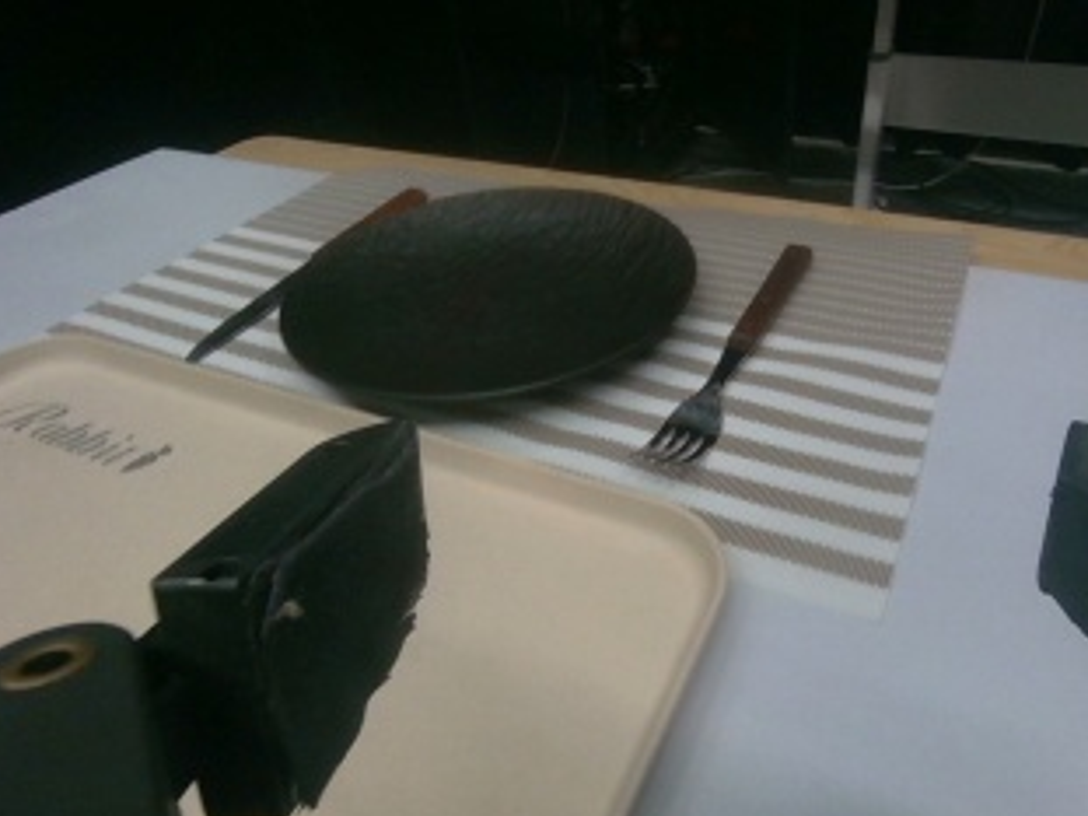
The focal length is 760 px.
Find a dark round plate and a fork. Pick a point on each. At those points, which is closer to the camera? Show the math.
Dark round plate: at (491, 292), depth ~ 40.3 cm
Fork: at (722, 365), depth ~ 35.1 cm
Comparison: 35.1 < 40.3
Closer to the camera: fork
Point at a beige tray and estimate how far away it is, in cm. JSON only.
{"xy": [75, 527], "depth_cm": 29.1}
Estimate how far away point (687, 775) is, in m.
0.209
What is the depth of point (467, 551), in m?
0.272
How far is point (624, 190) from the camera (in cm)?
56.5
